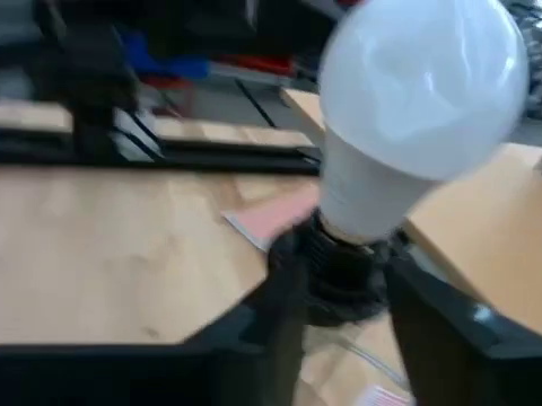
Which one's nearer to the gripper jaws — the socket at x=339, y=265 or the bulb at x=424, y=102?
the socket

